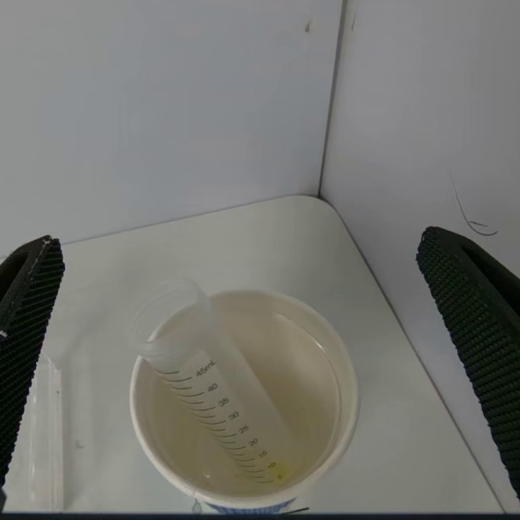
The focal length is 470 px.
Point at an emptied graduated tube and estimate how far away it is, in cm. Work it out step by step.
Pixel: (192, 354)
Opposite edges: (191, 411), (248, 363)
Size in the image = √((248 - 191)² + (411 - 363)²) = 75 px
Actual size ≈ 2.7 cm
Depth = focal length · actual size / size in the image = 470 · 2.7 / 75 = 16.9 cm
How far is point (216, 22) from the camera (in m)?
0.239
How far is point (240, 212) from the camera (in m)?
0.339
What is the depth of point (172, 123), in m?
0.278
